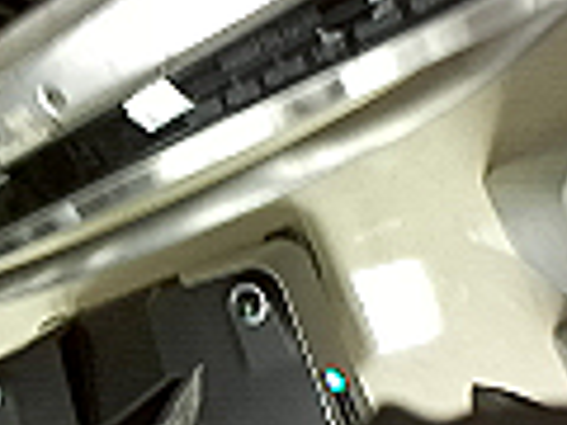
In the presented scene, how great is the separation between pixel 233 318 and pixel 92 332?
30.6cm

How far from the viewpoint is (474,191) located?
764 millimetres

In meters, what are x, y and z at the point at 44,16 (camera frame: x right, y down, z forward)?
(-0.097, -0.080, 0.169)

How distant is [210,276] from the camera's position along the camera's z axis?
622 millimetres

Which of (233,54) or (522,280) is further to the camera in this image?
(522,280)

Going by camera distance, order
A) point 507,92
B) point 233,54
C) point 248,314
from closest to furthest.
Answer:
point 233,54, point 248,314, point 507,92

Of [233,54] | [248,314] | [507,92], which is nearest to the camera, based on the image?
[233,54]

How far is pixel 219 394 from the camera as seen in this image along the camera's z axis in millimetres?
610

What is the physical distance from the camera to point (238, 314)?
0.60m

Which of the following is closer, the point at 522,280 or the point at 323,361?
the point at 323,361

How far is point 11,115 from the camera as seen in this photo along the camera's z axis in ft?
0.60

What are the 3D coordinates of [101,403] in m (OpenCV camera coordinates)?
(-0.311, 0.328, 0.722)

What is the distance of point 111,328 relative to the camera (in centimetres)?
72.7

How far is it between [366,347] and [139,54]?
2.534ft

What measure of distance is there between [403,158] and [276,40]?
0.66m

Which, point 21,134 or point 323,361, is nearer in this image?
point 21,134

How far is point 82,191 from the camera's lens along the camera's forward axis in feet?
0.76

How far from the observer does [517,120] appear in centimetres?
74.0

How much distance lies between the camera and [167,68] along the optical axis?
0.17 meters

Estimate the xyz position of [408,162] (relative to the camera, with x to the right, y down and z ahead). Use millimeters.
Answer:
(228, -91, 790)

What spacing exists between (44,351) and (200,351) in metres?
0.30

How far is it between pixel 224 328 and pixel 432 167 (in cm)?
46.3

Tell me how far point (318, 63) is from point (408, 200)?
2.105 feet
